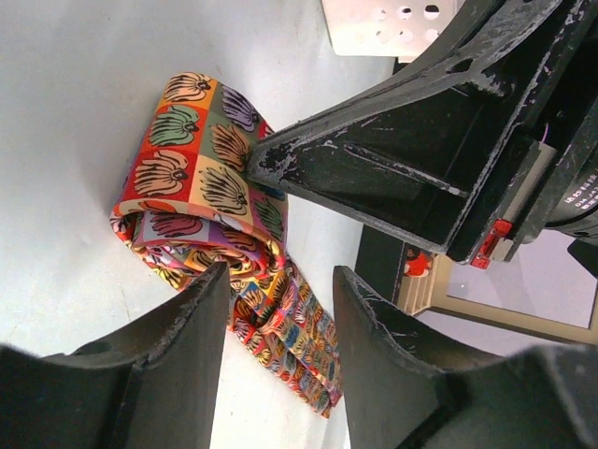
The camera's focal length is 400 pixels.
What's the distance to pixel column 582, row 20 from the camera position? Answer in a sentence.
=> The depth is 12.9 centimeters.
Could you estimate how far pixel column 32, row 250 is from the camera? Tell me briefly.
=> Somewhere near 12.0 centimeters.
Out of pixel column 13, row 293 and pixel column 434, row 220, which one is the farther away? Answer in a sentence.
=> The more distant is pixel column 434, row 220.
Estimate how far pixel column 16, row 301 lies from pixel column 434, row 220 in the physical scene. Tell me briefly.
=> Around 14.5 centimeters, point to point.
Report the depth difference of pixel column 199, row 38 with respect to pixel column 68, row 74. Answer in a sentence.
=> Pixel column 199, row 38 is 4.8 centimeters farther back.
